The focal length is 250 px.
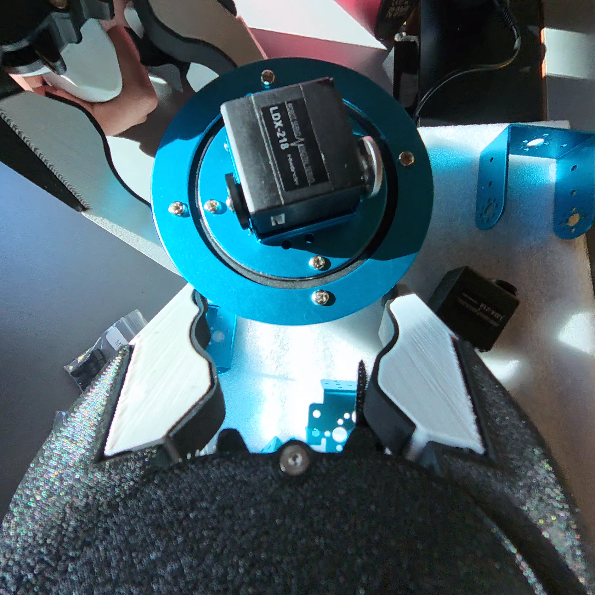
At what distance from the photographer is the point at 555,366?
171 millimetres

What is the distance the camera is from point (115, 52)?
12.2cm

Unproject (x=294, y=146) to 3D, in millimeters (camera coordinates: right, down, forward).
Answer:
(-1, -49, 82)

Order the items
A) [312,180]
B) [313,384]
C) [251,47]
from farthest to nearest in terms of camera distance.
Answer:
[313,384], [251,47], [312,180]

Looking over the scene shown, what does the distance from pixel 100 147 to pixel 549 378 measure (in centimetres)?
28.6

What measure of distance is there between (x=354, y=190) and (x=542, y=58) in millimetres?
254

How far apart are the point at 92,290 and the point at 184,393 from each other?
0.167 m

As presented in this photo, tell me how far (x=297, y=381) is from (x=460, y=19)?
0.304 m

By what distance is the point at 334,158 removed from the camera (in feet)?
0.269

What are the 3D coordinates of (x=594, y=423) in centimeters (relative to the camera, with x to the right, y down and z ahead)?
(19.6, 8.3, 16.8)

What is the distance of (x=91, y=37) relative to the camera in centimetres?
11.3

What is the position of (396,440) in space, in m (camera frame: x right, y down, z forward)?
(0.026, 0.038, 0.068)

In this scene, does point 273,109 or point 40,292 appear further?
point 40,292

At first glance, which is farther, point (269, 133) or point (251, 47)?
point (251, 47)

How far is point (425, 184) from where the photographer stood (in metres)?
0.107

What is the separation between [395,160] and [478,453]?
10.6cm

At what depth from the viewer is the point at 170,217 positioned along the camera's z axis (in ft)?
0.348

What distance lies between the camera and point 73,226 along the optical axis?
0.188 meters

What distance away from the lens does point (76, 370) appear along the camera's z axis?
0.175 meters

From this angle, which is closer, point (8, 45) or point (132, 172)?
point (8, 45)

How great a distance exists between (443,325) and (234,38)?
0.524 ft

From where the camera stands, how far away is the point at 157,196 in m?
0.107

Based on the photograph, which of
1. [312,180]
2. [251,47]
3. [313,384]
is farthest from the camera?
[313,384]
